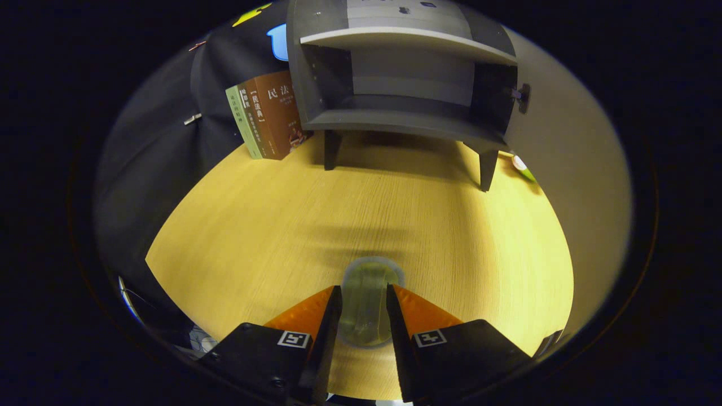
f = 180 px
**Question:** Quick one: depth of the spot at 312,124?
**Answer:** 28.6 cm

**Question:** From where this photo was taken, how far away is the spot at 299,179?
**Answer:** 36.5 cm

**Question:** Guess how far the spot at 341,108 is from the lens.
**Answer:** 33.4 cm

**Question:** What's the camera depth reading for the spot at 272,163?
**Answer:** 41.8 cm

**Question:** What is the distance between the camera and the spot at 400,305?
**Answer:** 10.6 cm

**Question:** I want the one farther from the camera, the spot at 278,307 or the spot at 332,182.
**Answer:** the spot at 332,182

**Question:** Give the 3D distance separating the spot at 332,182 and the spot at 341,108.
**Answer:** 18.8 cm

